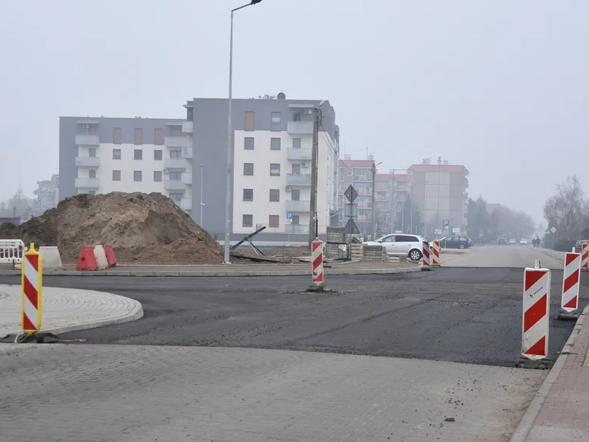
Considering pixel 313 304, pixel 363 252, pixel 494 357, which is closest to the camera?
pixel 494 357

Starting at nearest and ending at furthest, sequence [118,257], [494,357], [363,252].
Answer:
1. [494,357]
2. [118,257]
3. [363,252]

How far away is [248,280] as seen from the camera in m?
23.5

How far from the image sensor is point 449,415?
252 inches

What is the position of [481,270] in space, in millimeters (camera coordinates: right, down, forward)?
(7974, 2091, 31602)

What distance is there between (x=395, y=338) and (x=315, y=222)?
22.9 meters

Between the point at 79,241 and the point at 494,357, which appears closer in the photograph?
the point at 494,357

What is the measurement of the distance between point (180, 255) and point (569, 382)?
25.2 m

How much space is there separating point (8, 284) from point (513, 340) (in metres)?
14.0

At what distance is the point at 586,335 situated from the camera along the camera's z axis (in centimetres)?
1082

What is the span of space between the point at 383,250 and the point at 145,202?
12192 mm

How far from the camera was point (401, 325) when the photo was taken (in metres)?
12.3

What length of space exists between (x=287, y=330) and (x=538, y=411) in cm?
600

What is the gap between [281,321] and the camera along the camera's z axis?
12901 millimetres

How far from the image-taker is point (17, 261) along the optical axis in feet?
90.0

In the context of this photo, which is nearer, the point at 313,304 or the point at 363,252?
the point at 313,304

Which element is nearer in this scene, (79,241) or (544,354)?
(544,354)

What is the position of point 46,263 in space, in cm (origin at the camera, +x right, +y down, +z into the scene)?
(-873, 149, 2671)

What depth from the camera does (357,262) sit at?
36.0 m

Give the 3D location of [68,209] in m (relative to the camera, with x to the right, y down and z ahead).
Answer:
(-10.80, -0.55, 36.30)

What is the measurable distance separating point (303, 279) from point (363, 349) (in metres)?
14.2

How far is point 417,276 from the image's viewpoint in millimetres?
26780

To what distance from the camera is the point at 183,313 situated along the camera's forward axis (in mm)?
13979
